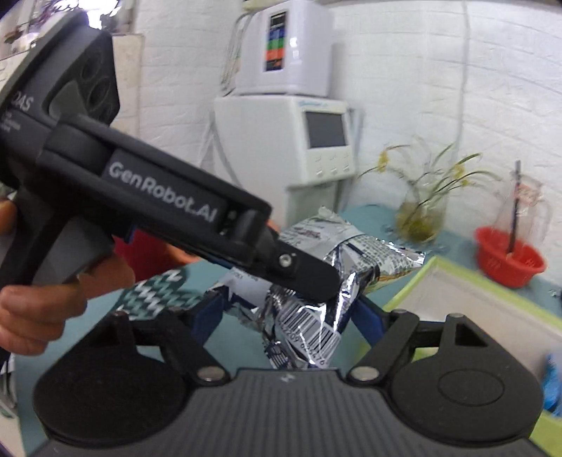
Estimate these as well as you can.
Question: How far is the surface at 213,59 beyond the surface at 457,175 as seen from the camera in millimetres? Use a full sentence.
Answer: Relative to the surface at 457,175, the surface at 213,59 is further back by 361 millimeters.

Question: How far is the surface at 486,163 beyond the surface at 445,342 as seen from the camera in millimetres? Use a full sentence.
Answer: Relative to the surface at 445,342, the surface at 486,163 is further back by 407 millimeters.

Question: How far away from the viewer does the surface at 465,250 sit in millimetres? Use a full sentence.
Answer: The estimated depth of the surface at 465,250 from the camera is 503 millimeters.

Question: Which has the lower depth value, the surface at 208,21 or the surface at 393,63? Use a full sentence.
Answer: Out of the surface at 208,21 and the surface at 393,63, closest to the camera is the surface at 393,63.

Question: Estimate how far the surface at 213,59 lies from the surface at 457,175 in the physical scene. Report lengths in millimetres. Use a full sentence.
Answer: The distance separating the surface at 457,175 and the surface at 213,59 is roughly 910 millimeters.

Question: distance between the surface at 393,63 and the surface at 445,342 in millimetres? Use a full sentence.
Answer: The real-world distance between the surface at 393,63 and the surface at 445,342 is approximately 744 millimeters.

